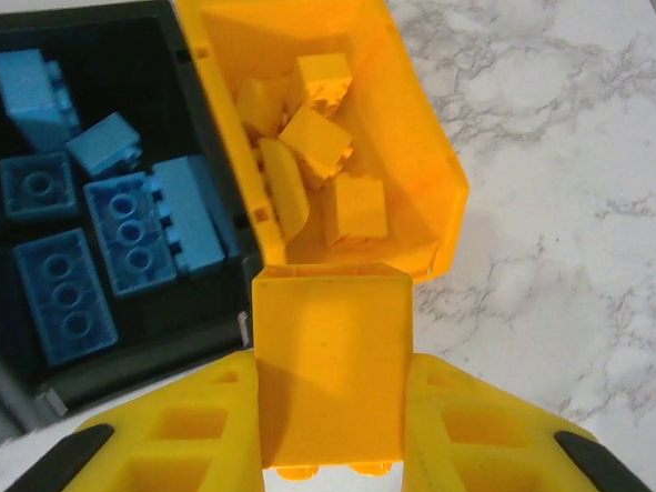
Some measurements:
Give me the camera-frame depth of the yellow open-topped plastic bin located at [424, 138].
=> about 25 cm
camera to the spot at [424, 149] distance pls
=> about 25 cm
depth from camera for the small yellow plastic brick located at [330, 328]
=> about 8 cm
